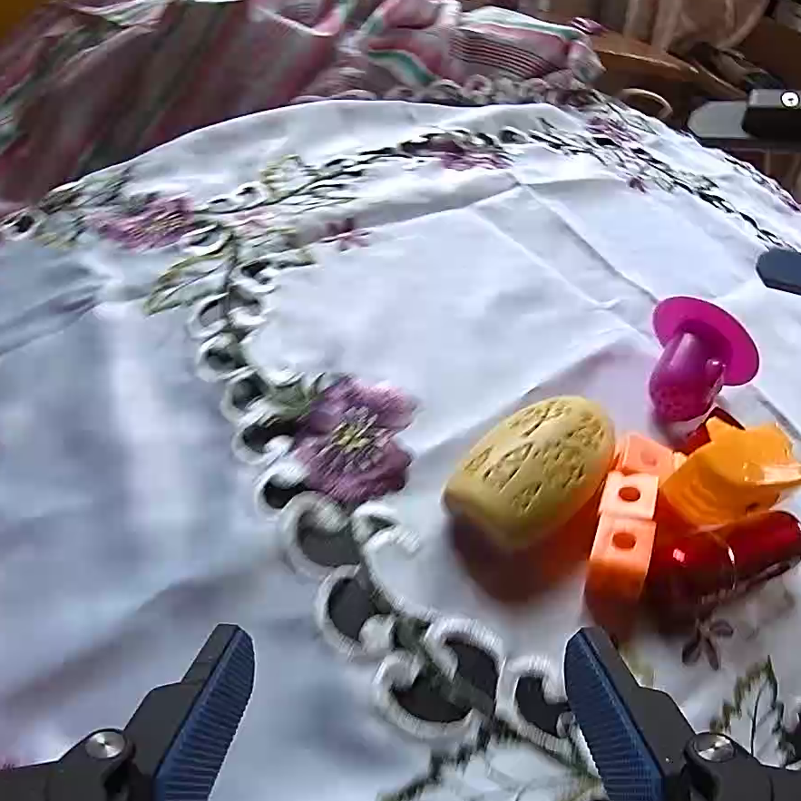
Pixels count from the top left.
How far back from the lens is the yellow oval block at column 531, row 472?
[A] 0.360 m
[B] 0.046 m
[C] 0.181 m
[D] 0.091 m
C

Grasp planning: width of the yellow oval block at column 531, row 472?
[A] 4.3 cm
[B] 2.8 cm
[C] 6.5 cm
A

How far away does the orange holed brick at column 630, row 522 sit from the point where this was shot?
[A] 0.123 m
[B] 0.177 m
B

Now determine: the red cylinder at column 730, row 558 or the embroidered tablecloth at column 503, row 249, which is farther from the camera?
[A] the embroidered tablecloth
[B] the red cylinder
A

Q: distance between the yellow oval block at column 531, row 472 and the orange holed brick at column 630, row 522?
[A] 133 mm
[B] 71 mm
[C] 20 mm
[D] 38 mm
D

